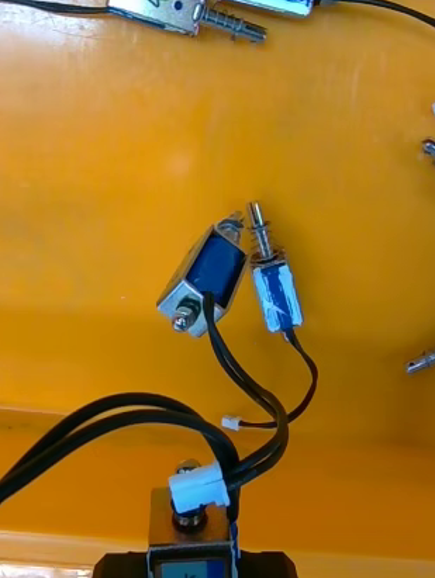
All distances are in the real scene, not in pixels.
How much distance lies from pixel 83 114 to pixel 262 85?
0.066 metres

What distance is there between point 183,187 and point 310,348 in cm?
9.0

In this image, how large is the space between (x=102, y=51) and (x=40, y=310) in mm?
105

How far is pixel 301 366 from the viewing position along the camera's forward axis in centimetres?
24.9

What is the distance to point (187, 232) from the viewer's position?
0.728 feet

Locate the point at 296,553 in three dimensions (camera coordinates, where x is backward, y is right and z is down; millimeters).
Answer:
(-205, 30, 100)

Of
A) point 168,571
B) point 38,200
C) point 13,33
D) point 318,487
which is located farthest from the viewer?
point 318,487

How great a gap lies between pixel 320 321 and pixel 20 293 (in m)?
0.127

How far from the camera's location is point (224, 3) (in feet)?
0.624

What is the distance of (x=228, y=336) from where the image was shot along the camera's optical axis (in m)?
0.241

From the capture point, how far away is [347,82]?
203 millimetres

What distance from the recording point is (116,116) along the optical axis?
0.203 m

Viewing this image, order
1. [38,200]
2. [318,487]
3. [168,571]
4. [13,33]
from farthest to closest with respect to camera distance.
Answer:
[318,487] → [38,200] → [13,33] → [168,571]

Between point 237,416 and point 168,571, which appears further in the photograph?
point 237,416

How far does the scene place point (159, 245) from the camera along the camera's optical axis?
0.223 metres

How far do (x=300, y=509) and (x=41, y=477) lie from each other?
4.19 inches

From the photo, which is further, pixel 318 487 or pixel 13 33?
pixel 318 487

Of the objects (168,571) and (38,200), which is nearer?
(168,571)

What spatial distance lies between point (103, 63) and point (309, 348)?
0.465ft

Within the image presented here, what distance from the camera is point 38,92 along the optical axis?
198 millimetres

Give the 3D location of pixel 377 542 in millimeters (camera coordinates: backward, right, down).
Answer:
(-215, 63, 99)

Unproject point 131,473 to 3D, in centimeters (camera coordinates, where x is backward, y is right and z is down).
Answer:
(-22.9, -3.6, 7.8)

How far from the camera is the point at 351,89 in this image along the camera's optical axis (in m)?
0.204
